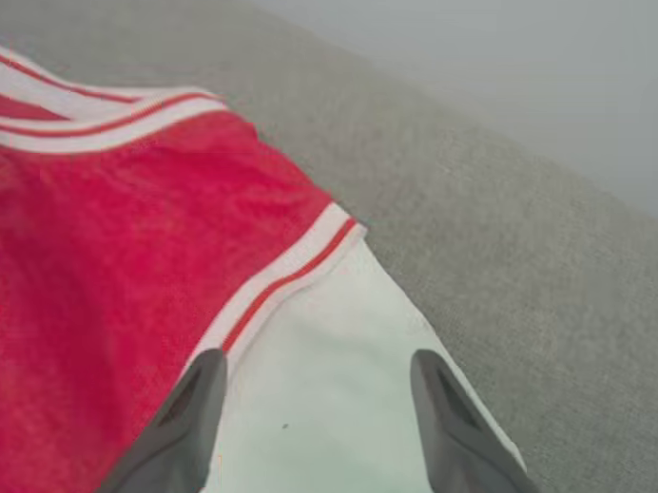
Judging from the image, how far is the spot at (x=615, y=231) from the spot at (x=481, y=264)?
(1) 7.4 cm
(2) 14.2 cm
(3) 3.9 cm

(1)

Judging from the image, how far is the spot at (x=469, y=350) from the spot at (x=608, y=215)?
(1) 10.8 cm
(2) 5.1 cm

(1)

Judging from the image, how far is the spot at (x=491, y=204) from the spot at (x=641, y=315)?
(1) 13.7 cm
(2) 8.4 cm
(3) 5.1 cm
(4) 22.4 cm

(2)

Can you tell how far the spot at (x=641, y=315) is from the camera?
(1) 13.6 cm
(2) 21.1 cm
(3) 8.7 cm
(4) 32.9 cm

(2)

